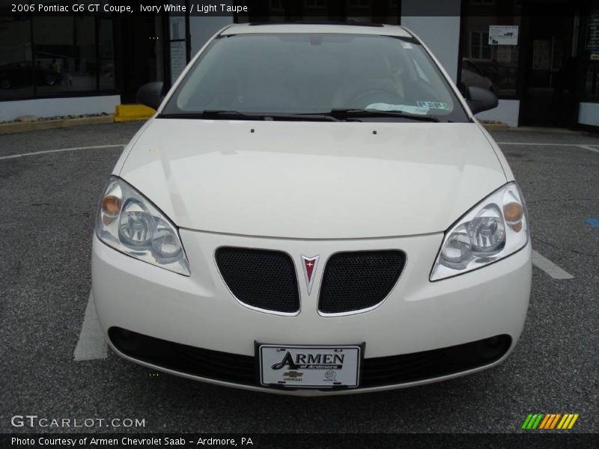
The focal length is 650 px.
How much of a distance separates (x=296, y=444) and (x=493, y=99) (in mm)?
2459

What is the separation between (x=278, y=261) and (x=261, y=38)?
79.1 inches

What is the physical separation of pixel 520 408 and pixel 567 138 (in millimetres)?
9106

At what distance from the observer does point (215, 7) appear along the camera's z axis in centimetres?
1219

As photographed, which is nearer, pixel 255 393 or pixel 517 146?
pixel 255 393

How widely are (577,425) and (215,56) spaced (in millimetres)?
2579

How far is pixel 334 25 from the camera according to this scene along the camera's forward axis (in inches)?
159

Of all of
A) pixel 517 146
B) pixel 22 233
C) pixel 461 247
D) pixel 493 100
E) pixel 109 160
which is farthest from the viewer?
pixel 517 146

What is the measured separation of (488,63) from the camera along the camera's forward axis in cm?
1195

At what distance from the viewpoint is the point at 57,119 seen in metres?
11.2

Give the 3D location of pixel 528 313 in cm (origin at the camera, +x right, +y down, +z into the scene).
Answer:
(122, 47, 343)

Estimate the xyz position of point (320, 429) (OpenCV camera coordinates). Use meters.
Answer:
(0.08, 0.76, 2.39)

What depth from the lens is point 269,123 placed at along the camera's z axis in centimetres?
302

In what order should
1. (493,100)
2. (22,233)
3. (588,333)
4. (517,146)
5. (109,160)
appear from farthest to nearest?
(517,146), (109,160), (22,233), (493,100), (588,333)

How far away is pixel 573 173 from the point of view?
24.4ft

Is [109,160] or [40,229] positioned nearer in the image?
[40,229]

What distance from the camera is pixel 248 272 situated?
213 cm

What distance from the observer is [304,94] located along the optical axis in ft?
10.9

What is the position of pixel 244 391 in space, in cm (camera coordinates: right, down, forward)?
(-22, 67, 262)

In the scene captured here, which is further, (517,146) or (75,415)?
(517,146)

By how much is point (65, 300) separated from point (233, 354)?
178 centimetres

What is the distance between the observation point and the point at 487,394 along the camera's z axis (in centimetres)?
263

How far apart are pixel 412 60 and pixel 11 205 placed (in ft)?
12.5
